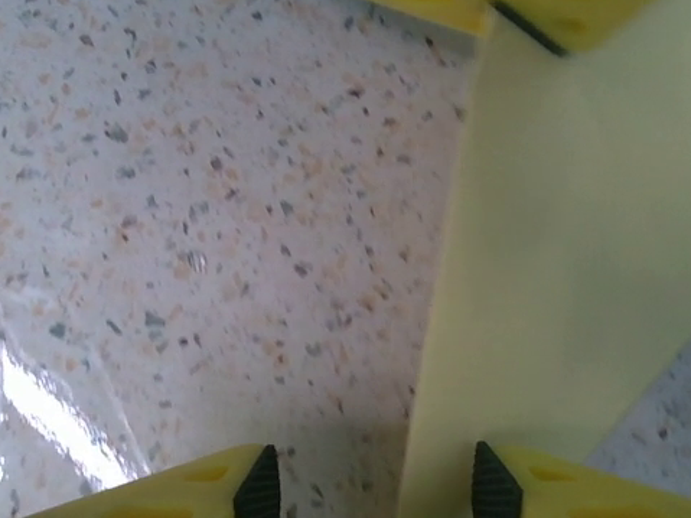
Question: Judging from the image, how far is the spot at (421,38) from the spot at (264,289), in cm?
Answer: ~6.2 cm

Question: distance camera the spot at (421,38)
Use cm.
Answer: ~12.0 cm

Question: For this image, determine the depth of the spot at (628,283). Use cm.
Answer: ~11.5 cm

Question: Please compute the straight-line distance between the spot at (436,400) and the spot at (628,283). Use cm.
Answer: ~4.7 cm

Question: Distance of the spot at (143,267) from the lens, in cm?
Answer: ~11.1 cm

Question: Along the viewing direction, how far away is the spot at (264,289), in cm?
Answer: ~11.2 cm

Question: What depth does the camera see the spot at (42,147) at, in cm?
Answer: ~11.3 cm

